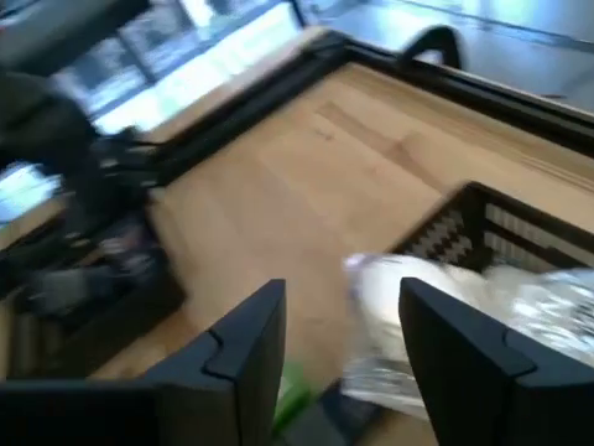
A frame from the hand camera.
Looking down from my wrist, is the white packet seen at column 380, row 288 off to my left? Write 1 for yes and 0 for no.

0

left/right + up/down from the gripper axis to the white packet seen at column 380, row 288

right 25 mm, then down 49 mm

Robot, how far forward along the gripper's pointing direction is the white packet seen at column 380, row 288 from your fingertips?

87 mm

